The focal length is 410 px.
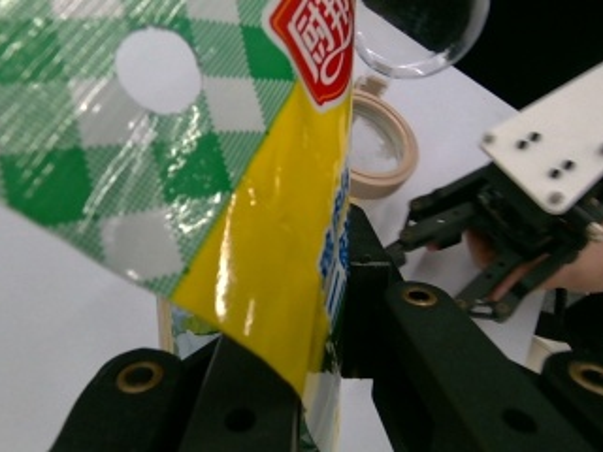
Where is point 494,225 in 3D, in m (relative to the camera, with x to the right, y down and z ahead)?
(0.118, -0.001, 0.257)

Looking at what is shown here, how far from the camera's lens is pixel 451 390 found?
0.054 meters

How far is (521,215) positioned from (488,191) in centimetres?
2.5

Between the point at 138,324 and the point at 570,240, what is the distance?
25.8 cm

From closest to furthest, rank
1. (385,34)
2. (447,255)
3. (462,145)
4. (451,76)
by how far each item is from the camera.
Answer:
(385,34) → (447,255) → (462,145) → (451,76)

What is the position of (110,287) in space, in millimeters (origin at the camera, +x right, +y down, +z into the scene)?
(-123, 39, 254)

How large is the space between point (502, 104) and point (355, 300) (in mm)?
502

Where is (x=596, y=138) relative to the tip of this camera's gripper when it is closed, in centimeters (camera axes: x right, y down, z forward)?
(13.5, -4.3, 8.7)

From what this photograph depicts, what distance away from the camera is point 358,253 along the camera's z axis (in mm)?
84

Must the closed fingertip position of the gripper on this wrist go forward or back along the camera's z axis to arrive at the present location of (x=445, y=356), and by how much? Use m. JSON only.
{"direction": "back", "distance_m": 0.051}

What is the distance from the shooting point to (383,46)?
0.275 meters

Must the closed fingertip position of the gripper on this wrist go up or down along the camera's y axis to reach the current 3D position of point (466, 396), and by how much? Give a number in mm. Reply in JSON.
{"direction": "down", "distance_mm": 20}

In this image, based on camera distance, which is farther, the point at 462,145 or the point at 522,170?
the point at 462,145

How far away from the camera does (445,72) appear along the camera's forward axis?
493mm

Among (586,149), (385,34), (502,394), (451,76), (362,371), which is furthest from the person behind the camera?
(451,76)

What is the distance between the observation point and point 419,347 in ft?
0.206

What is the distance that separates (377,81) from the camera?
283 mm

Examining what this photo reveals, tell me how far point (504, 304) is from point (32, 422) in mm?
268

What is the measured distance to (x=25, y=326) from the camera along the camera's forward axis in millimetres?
228

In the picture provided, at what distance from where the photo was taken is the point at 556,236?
0.784 ft

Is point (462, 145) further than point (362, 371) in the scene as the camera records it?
Yes

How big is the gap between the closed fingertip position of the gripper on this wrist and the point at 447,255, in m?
0.280

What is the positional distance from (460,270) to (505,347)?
0.070 m

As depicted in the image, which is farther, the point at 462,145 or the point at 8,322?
the point at 462,145

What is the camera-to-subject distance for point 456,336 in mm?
65

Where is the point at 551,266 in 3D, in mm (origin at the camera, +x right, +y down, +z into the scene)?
(142, 23, 242)

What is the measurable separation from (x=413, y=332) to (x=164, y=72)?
1.180ft
